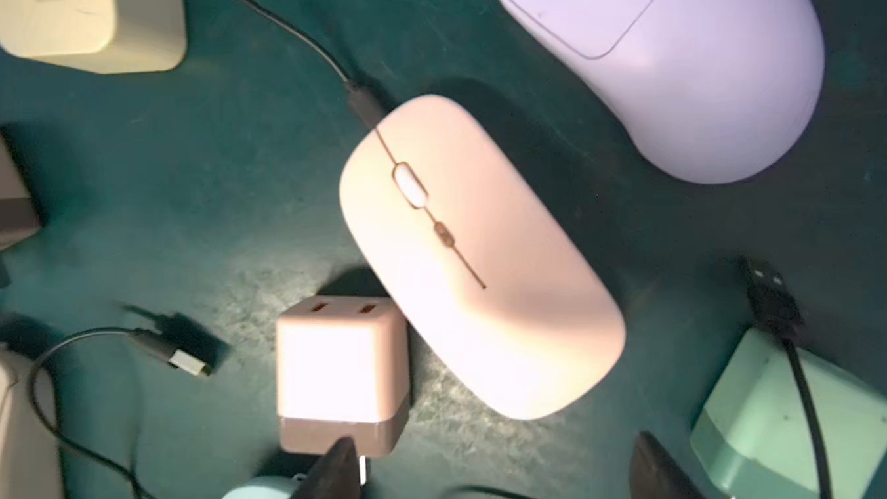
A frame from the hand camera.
Would the loose pink charger need to move right or left in this photo to end up aligned with the gripper? right
Moving the flat pink mouse toward the loose pink charger: is that a move to the left or to the right in this view? left
If the robot picked up the flat pink mouse and carried it over to the loose pink charger, would it move up or down in the image? down
